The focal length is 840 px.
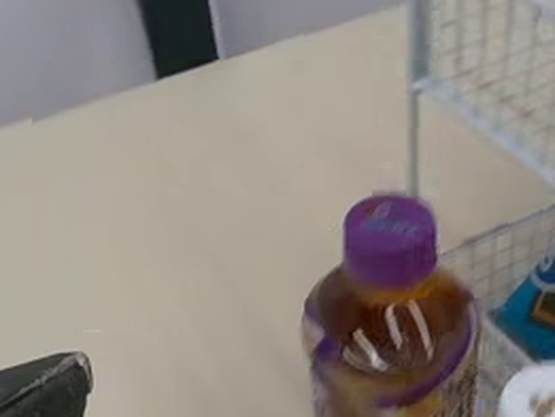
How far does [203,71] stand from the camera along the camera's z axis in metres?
0.702

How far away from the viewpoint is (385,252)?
10.15 inches

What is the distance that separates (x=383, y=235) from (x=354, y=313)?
0.033 metres

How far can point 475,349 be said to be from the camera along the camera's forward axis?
0.279m

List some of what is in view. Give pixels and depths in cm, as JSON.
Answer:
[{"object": "purple-capped tea bottle", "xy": [390, 373], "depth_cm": 27.2}]

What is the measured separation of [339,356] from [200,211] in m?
0.278

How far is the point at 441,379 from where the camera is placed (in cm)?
27.3

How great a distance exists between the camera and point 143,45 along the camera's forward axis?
0.838m

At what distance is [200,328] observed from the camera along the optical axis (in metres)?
0.456

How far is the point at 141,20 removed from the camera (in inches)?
32.13

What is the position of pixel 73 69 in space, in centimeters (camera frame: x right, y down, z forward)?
(-19.2, -13.0, 81.7)

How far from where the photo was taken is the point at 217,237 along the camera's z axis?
518 millimetres

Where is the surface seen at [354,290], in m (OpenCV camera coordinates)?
(0.026, 0.028, 0.282)
